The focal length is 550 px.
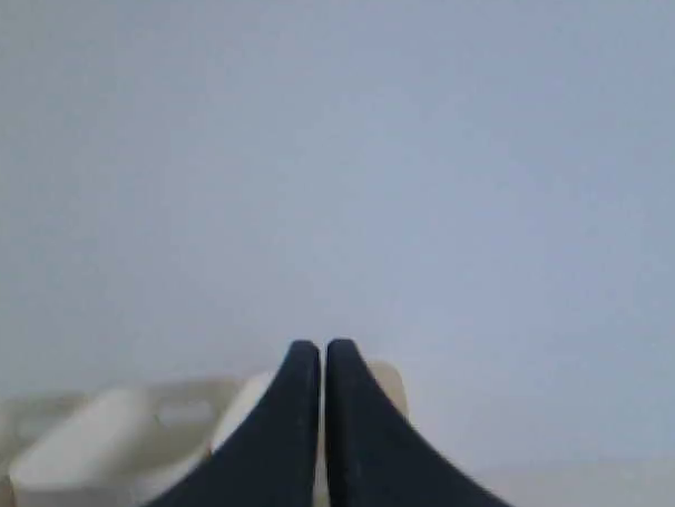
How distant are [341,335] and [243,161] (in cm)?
24.7

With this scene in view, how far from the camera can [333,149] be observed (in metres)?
0.65

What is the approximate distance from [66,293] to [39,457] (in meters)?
0.27

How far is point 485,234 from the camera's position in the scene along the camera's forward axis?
26.17 inches

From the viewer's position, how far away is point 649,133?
637 mm

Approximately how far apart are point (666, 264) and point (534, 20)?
1.063 feet

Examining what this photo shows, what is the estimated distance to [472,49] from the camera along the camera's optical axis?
2.051ft

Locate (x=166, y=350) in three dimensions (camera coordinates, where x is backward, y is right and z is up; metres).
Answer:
(-0.700, -0.217, -0.122)

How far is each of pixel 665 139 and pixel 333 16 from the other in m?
0.41

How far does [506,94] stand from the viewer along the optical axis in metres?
0.63

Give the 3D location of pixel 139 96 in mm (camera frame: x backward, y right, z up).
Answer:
(-651, -237, 189)

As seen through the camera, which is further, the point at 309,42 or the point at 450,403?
the point at 450,403

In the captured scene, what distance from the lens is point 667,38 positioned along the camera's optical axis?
617 mm

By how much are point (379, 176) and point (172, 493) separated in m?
0.61

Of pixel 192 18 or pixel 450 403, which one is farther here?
pixel 450 403

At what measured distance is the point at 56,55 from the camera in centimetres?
64.6

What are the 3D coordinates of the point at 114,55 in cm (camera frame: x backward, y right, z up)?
(-64.3, -26.5, 23.5)

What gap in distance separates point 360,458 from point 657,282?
69.8 cm

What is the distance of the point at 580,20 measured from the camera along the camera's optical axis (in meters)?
0.62

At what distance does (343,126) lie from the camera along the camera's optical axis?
0.65 m
